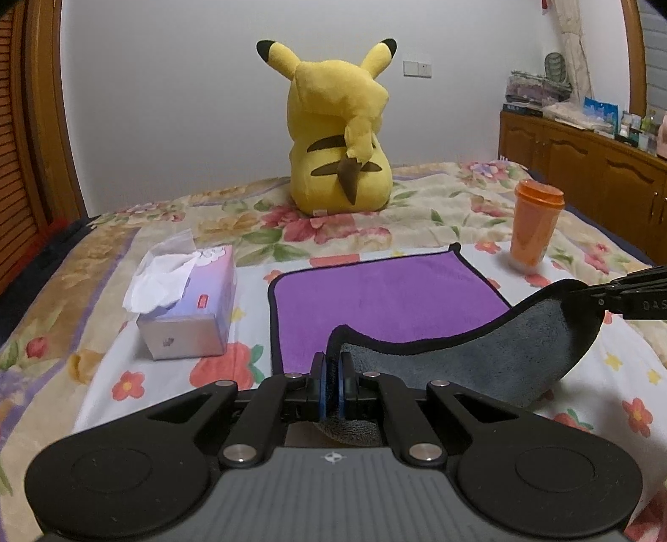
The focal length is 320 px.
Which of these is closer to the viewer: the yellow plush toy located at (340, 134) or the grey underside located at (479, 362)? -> Closer: the grey underside
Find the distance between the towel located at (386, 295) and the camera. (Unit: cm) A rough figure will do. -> It's roughly 39 cm from the lens.
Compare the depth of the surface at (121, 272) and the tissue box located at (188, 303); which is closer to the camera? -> Closer: the tissue box located at (188, 303)
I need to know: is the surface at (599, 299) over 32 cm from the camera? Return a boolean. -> false
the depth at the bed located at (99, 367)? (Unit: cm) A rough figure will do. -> Maybe 28 cm.
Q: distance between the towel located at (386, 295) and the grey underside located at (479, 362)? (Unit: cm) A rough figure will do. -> That's roughly 19 cm.
